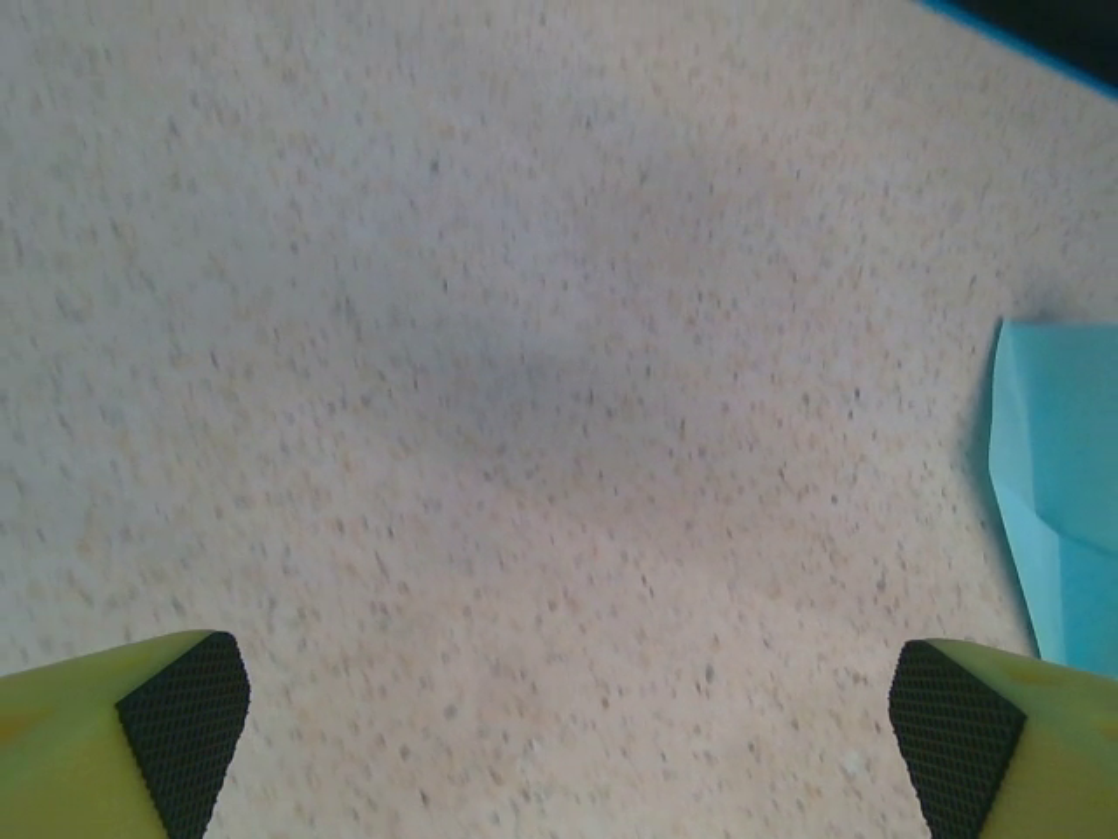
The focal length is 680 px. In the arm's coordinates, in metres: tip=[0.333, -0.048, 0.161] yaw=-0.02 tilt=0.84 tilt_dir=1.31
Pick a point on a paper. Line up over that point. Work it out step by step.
Paper: pixel (1054, 432)
Where the gripper would land: (456, 658)
Error right in the picture ≈ 0.264 m
Error up in the picture ≈ 0.097 m
Picture right, in the arm's axes = (cos(yaw), sin(yaw)) = (cos(-0.02), sin(-0.02)) = (1.000, -0.020)
Picture up, in the arm's axes = (-sin(yaw), cos(yaw)) = (0.020, 1.000)
Move = error right × picture right + error up × picture up = 0.264 × (1.000, -0.020) + 0.097 × (0.020, 1.000) = (0.266, 0.092) m
Goal = tip + move = (0.333, -0.048) + (0.266, 0.092) = (0.599, 0.044) m
Length of the move = √(0.266² + 0.092²) = 0.281 m
Lined up before the move (within 0.02 m)? 0.281 ≥ 0.02, so no
